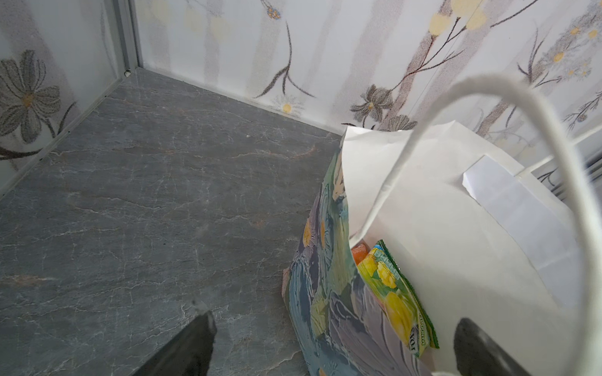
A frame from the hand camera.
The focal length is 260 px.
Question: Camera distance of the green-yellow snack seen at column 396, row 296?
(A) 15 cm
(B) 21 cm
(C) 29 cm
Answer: (C) 29 cm

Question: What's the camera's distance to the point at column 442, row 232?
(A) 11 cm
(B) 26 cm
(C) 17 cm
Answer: (B) 26 cm

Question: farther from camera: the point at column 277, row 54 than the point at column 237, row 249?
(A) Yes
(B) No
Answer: (A) Yes

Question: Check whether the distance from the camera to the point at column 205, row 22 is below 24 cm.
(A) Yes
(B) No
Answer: (B) No

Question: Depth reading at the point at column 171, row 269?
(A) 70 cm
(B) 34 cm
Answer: (B) 34 cm

